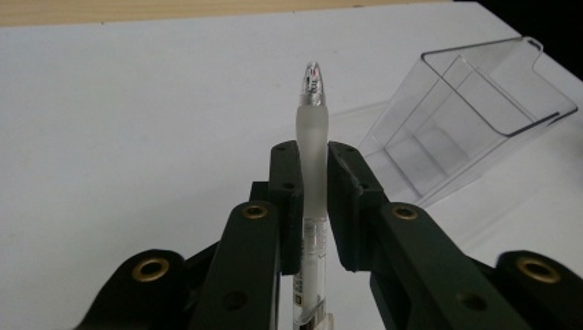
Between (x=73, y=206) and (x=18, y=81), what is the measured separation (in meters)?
0.111

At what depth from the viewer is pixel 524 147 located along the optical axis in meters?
0.318

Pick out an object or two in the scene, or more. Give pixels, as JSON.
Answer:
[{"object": "clear pen", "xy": [311, 171]}]

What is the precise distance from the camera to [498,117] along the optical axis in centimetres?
21.1

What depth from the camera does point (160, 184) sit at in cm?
19.1

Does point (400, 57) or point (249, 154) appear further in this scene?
point (400, 57)

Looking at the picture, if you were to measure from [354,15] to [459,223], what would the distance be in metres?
0.284

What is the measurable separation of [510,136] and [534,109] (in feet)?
0.389

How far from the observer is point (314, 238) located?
100mm

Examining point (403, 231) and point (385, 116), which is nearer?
point (403, 231)

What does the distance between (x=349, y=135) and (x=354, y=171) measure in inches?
6.93

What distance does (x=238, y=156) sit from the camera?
0.218m

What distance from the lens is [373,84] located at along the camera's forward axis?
0.310m

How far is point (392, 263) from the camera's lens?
6.6 cm

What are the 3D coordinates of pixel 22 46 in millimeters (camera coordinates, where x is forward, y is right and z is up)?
(224, -203, 90)

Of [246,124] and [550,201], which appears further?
[550,201]

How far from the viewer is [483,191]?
0.861 ft

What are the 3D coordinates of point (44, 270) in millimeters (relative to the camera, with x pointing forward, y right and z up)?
(149, -124, -53)
